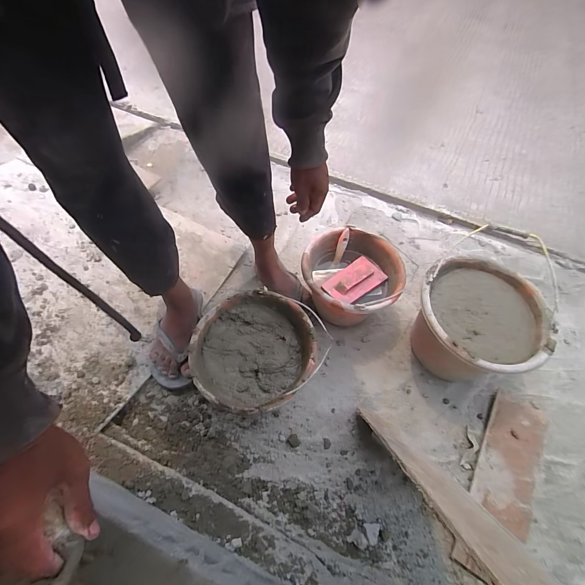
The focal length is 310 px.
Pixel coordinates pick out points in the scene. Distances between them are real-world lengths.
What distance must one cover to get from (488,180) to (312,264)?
2.775ft

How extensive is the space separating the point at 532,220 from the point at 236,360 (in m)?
1.072

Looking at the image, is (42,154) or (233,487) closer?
(42,154)

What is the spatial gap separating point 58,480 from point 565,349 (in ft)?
3.500

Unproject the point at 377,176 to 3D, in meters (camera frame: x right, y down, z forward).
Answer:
(0.313, -0.432, 1.139)

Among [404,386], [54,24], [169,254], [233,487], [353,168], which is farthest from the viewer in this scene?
[353,168]

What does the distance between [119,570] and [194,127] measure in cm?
62.5

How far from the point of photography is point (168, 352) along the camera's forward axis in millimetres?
689

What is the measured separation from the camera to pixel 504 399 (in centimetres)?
71.0

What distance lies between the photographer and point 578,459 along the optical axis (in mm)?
668

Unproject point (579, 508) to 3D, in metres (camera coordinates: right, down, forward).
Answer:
(0.576, 0.434, 0.615)

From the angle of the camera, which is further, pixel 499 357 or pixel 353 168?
pixel 353 168

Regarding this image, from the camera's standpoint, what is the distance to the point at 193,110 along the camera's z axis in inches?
20.73

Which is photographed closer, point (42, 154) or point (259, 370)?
point (42, 154)

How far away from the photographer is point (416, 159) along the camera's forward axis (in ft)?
3.937

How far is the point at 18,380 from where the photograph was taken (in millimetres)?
279

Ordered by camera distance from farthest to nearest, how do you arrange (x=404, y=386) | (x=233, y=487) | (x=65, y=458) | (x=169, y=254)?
(x=404, y=386), (x=169, y=254), (x=233, y=487), (x=65, y=458)

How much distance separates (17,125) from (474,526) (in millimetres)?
675

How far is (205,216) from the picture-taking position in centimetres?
98.5

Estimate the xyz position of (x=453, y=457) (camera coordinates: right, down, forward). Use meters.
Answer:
(0.335, 0.343, 0.644)

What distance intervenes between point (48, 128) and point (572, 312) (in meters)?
1.279

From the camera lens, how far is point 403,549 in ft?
1.849

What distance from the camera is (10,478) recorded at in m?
0.264
